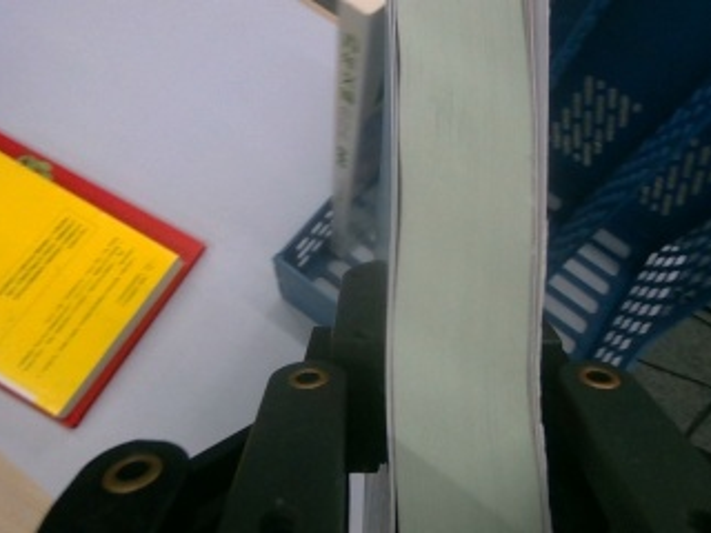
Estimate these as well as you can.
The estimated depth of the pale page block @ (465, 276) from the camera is 2.8 in.
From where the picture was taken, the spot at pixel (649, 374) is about 43.1 in away.
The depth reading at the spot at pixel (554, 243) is 16.6 in.
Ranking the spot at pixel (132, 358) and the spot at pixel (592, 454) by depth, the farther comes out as the spot at pixel (132, 358).
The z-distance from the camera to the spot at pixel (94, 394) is 15.0 in.
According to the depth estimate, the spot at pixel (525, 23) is 3.0 in from the camera.
